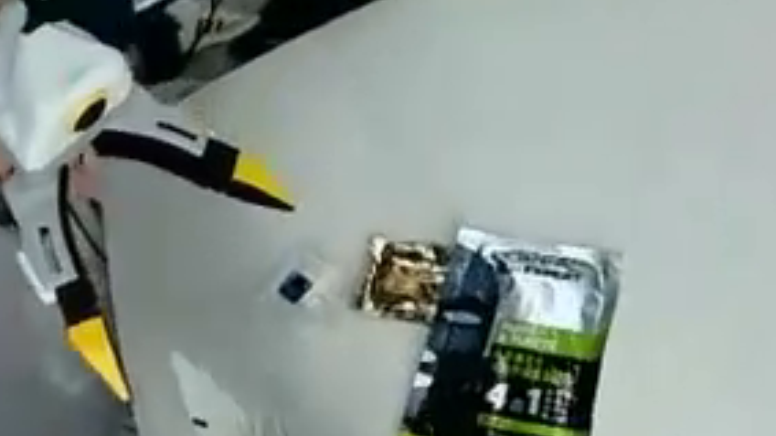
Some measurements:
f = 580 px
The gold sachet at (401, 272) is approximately 54 millimeters in width.
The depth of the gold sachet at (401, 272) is 403 millimeters.
